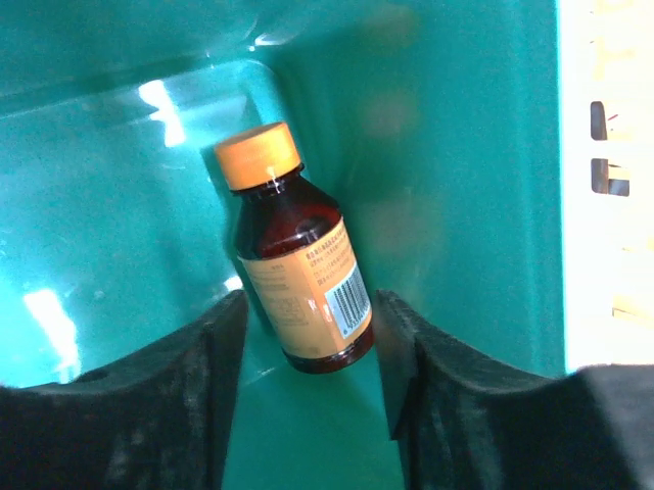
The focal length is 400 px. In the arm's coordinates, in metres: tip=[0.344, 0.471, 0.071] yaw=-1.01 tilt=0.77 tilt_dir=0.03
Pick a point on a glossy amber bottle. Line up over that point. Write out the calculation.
Glossy amber bottle: at (297, 276)
Spot straight below the gripper: (310, 295)
Offset right in the picture ~ -0.005 m
Offset up in the picture ~ 0.008 m
Picture right, in the arm's axes = (cos(yaw), sin(yaw)) = (cos(-1.01), sin(-1.01)) = (0.532, -0.847)
Picture up, in the arm's axes = (-sin(yaw), cos(yaw)) = (0.847, 0.532)
Move = offset right * picture right + offset up * picture up = -0.005 * (0.532, -0.847) + 0.008 * (0.847, 0.532) = (0.004, 0.008) m
New position = tip + move = (0.344, 0.471) + (0.004, 0.008) = (0.348, 0.479) m
Length of the move = sqrt(0.004**2 + 0.008**2) = 0.009 m
Already lined up (within 0.02 m)? 0.009 < 0.02, so yes
